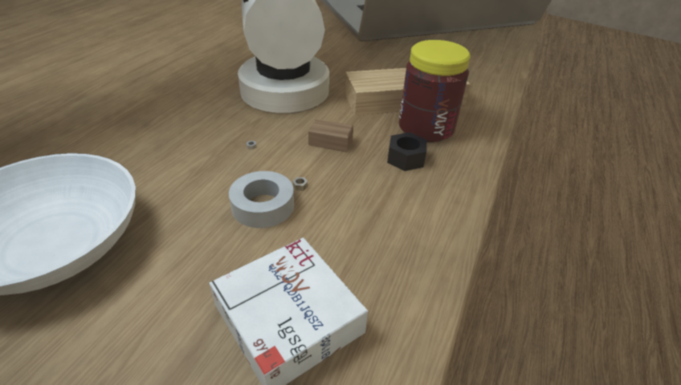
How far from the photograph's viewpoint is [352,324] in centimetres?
27.8

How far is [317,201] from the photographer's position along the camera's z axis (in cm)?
40.2

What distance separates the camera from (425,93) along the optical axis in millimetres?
443

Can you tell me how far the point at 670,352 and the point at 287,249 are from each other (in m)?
1.237

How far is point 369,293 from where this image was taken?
32.5 centimetres

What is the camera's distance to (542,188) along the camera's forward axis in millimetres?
1591

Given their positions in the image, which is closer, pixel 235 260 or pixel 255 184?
pixel 235 260

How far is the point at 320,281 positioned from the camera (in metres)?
0.298

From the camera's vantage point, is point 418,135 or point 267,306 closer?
point 267,306

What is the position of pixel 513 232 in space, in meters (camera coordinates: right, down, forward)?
(0.573, 0.132, 1.413)

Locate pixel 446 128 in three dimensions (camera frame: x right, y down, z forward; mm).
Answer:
(116, -70, 470)

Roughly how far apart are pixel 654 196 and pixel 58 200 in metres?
1.850

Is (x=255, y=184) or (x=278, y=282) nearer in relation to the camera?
(x=278, y=282)

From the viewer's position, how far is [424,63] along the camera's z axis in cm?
42.9

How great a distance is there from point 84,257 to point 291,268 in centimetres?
14.3

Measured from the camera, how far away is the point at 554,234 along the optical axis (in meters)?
1.410

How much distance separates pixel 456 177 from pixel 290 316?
241 mm

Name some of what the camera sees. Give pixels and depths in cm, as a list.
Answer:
- box (288, 312): 27.8 cm
- nut (407, 156): 43.0 cm
- block (331, 135): 45.5 cm
- jar (434, 89): 43.7 cm
